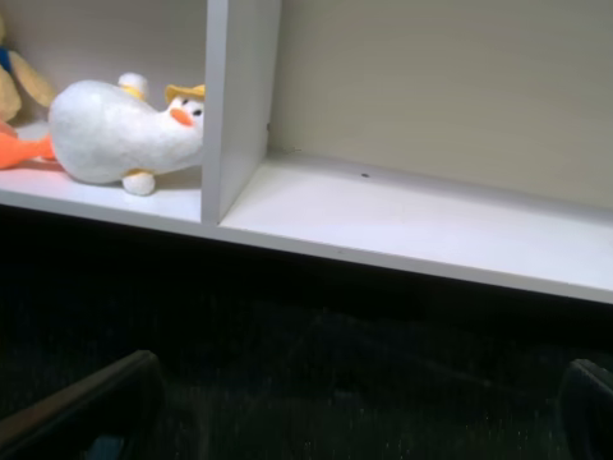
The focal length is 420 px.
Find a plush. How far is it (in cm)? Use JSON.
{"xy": [115, 141], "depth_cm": 29.7}
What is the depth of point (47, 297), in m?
0.34
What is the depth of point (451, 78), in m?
0.44
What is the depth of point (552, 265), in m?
0.35
